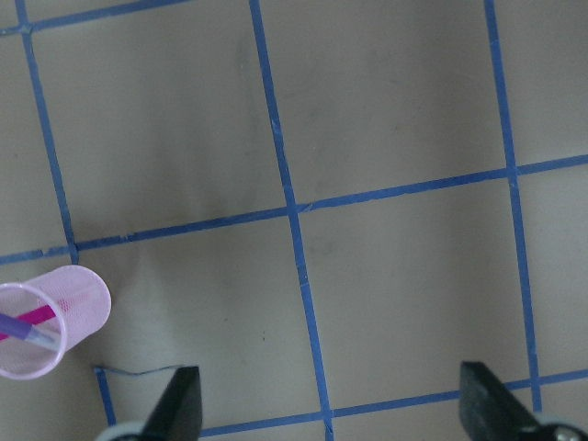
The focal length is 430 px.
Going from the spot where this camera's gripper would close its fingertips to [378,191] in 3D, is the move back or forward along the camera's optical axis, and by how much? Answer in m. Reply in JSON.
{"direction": "forward", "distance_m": 0.301}

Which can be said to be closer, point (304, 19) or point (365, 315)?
point (304, 19)

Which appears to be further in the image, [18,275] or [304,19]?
[18,275]

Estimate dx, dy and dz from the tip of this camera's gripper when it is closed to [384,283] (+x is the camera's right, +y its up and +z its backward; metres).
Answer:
(0.086, -0.012, -0.312)

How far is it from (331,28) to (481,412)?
0.407 m

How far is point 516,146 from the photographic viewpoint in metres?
0.452

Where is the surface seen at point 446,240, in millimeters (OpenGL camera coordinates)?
(163, -21, -465)

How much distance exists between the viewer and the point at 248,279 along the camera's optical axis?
0.474 metres

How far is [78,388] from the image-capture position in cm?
49.1

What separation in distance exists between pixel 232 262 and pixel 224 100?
174 millimetres

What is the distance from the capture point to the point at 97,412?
19.46 inches

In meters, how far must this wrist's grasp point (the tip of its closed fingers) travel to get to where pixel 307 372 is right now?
0.345

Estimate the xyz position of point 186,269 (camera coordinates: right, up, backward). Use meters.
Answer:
(-0.122, -0.054, -0.474)

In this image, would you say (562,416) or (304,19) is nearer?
(304,19)

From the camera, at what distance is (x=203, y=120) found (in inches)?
17.93

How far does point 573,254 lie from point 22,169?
1.995 ft

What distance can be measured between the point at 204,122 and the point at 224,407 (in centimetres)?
32.2

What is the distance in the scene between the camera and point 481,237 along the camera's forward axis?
46.4 centimetres

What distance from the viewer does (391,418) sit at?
490 mm

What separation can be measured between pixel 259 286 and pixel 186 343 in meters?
0.107

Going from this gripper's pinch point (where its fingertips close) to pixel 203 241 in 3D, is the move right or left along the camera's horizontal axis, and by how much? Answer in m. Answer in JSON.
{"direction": "left", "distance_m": 0.113}

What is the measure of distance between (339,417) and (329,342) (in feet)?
0.298

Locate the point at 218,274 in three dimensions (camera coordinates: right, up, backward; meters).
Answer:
(-0.086, -0.060, -0.474)

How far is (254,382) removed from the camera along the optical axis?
487 millimetres

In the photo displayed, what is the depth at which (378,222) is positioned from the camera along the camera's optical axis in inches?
18.29
